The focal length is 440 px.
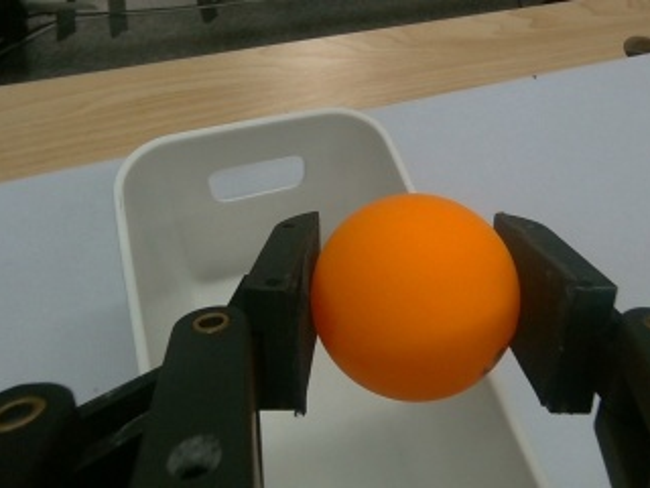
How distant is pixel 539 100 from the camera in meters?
0.32

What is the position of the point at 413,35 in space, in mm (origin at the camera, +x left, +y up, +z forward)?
(-77, 180, 375)

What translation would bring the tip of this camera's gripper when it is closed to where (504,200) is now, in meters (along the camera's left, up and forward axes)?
(-0.096, 0.030, 0.164)

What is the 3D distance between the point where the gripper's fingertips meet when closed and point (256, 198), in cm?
10.6

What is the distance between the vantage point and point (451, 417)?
0.17 metres

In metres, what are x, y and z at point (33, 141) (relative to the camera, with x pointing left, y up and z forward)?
(0.190, 0.067, 0.305)

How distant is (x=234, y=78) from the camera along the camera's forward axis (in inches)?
13.45

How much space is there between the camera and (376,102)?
33.6cm

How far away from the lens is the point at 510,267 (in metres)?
0.09

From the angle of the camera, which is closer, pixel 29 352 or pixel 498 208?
pixel 29 352

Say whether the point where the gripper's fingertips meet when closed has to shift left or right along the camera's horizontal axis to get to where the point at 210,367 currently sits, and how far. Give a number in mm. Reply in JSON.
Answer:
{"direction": "left", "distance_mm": 35}

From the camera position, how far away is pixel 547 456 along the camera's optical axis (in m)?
0.21

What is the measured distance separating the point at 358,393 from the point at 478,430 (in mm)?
81

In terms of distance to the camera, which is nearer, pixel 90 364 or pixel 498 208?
pixel 90 364

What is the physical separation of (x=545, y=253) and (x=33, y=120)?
34.3cm

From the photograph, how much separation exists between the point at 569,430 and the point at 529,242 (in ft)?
0.58

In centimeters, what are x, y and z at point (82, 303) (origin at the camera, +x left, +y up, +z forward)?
(12.5, -3.1, 23.8)

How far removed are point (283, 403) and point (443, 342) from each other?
32 millimetres

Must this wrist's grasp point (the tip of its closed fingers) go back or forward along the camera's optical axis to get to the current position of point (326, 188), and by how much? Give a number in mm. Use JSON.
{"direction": "forward", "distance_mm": 96}

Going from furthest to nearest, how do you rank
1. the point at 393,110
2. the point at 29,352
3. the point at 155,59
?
1. the point at 155,59
2. the point at 393,110
3. the point at 29,352

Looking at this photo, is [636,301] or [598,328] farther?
[636,301]

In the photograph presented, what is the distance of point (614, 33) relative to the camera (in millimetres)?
390

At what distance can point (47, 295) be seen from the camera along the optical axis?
240 mm

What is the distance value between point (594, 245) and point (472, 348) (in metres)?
0.23

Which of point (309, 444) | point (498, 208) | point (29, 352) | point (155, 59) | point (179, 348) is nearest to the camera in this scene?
point (179, 348)

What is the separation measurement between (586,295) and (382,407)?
161mm

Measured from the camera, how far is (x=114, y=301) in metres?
0.24
